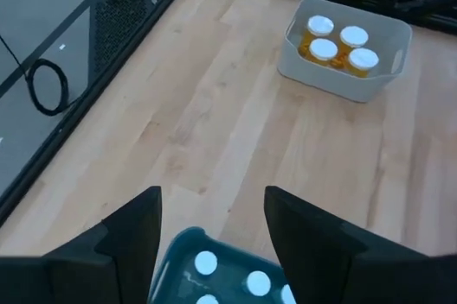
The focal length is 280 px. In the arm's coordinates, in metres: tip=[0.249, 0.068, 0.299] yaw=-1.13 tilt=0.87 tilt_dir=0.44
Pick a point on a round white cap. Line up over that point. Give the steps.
Round white cap: pixel (205, 260)
Spot straight below the gripper: (198, 272)
Offset right in the image ≈ 0.010 m
Offset up in the image ≈ 0.013 m
Image right, in the arm's axes = (cos(yaw), sin(yaw)) = (cos(-1.13), sin(-1.13)) = (0.427, -0.904)
Image up, in the arm's axes = (-sin(yaw), cos(yaw)) = (0.904, 0.427)
Move = offset right × image right + offset up × image up = 0.010 × (0.427, -0.904) + 0.013 × (0.904, 0.427) = (0.016, -0.003) m
New position = tip + move = (0.249, 0.068) + (0.016, -0.003) = (0.265, 0.065) m
Distance to move = √(0.016² + (-0.003)²) = 0.016 m
Lined up already (within 0.02 m)? 0.016 < 0.02, so yes
